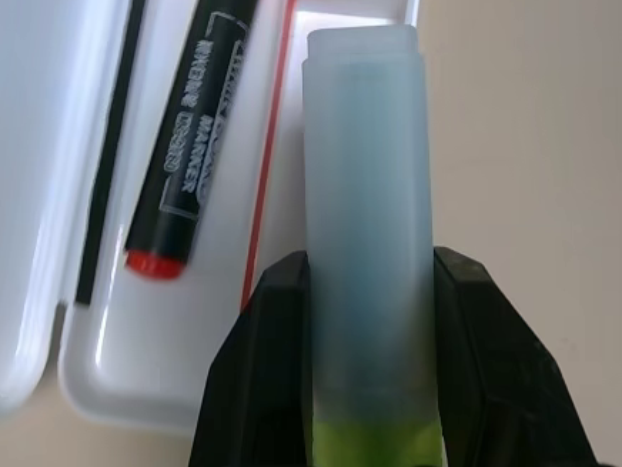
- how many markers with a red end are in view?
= just one
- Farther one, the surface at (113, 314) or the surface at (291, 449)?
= surface at (113, 314)
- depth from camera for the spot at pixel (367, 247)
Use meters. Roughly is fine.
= 0.11
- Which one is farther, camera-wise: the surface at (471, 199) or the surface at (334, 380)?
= surface at (471, 199)
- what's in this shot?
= Two black gripper fingers hold a translucent bluish tube with a green end over a white tray that has a black marker in it.
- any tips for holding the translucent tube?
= grip its sides gently, don't squeeze hard
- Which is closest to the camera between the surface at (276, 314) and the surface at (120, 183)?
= surface at (276, 314)
